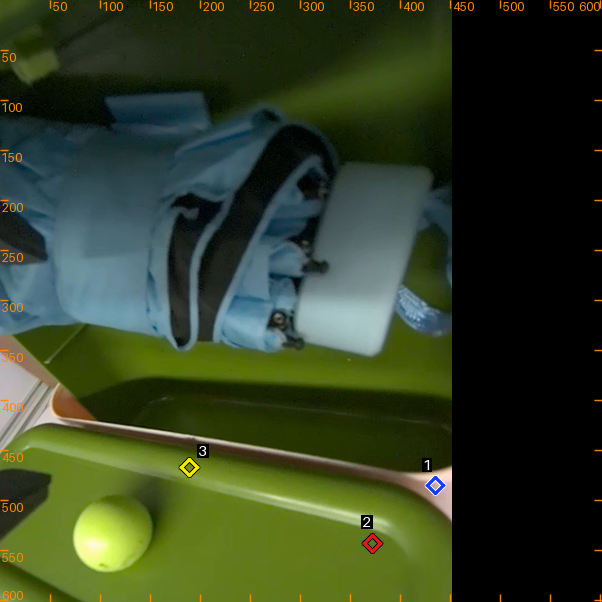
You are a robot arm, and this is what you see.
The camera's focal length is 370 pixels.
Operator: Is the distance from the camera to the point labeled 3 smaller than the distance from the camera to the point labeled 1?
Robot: No.
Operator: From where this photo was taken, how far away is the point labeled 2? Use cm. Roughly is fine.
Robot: Roughly 9 centimeters.
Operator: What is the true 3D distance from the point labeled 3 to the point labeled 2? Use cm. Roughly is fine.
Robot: Roughly 6 centimeters.
